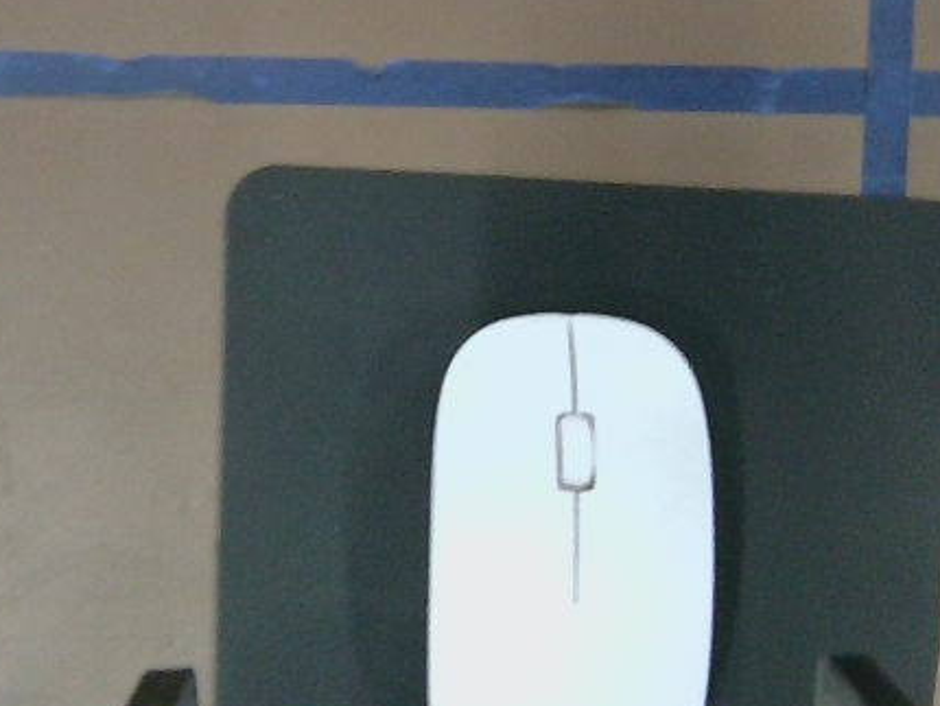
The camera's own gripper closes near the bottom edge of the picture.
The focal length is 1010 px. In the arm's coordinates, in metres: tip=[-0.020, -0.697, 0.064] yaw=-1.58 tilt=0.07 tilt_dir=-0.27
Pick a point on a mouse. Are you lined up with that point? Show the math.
Mouse: pixel (569, 554)
Where the gripper would land: (485, 610)
Error right in the image ~ 0.017 m
Error up in the image ~ 0.011 m
Image right, in the arm's axes = (cos(yaw), sin(yaw)) = (cos(-1.58), sin(-1.58)) = (-0.009, -1.000)
Image up, in the arm's axes = (-sin(yaw), cos(yaw)) = (1.000, -0.009)
Move = error right * image right + error up * image up = 0.017 * (-0.009, -1.000) + 0.011 * (1.000, -0.009) = (0.011, -0.017) m
New position = tip + move = (-0.020, -0.697) + (0.011, -0.017) = (-0.009, -0.714) m
Distance to move = sqrt(0.011**2 + (-0.017)**2) = 0.02025 m
Lined up (within 0.02 m)? 0.02025 >= 0.02, so no
